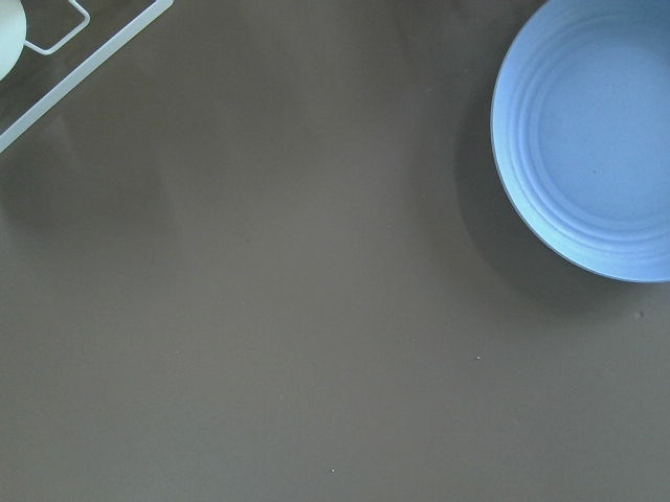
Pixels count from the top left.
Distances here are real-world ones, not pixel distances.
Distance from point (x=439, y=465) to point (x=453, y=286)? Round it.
approximately 5 in
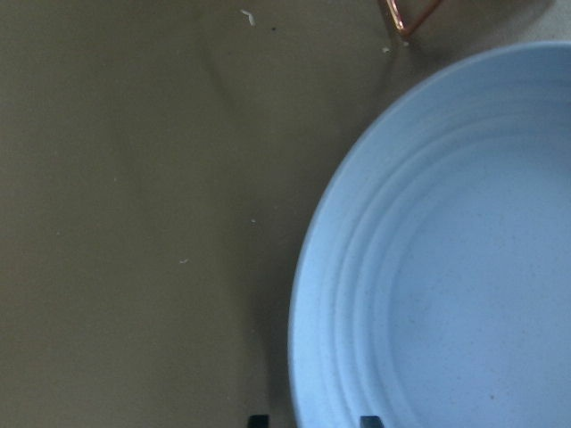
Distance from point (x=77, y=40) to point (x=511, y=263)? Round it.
approximately 8 in
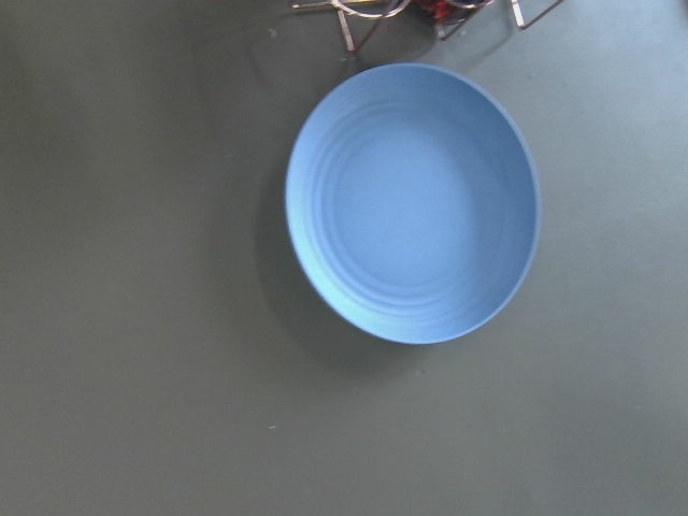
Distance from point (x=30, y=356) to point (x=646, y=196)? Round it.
approximately 22 in
